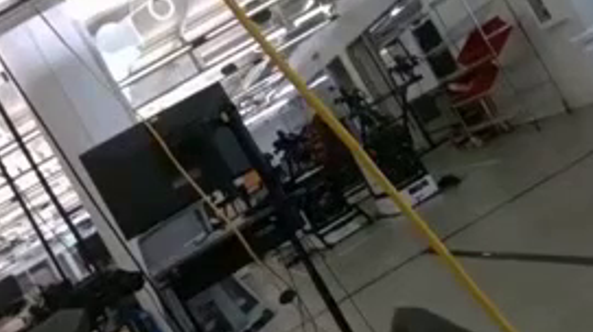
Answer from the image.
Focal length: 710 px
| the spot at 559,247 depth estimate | 3.36 m |
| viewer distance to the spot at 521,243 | 3.65 m |
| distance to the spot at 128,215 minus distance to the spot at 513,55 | -2.79 m |
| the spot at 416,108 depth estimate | 5.24 m |
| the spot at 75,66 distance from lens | 3.85 m |
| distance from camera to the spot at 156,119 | 2.47 m |
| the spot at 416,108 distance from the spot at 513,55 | 0.71 m |
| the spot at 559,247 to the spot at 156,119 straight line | 1.94 m |
